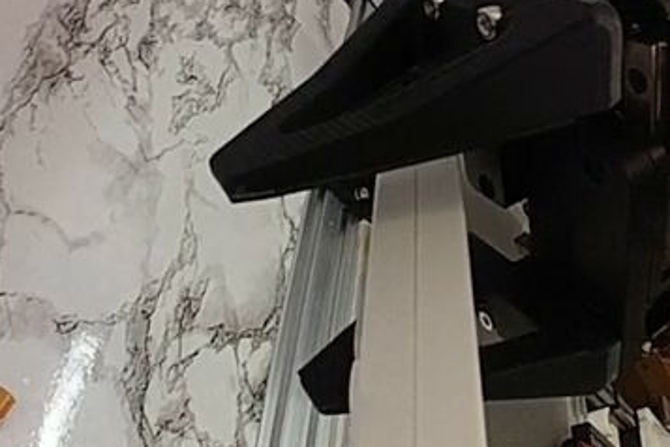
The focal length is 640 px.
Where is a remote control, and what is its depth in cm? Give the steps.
Pixel: (417, 384)
Edges: (353, 374), (479, 374)
Size in the image = 479 - 353 = 126 px
Physical size ≈ 1.9 cm
Distance from the camera = focal length * physical size / size in the image = 640 * 1.9 / 126 = 9.7 cm
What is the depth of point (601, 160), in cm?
14.0
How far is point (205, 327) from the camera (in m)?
0.328
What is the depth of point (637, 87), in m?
0.136
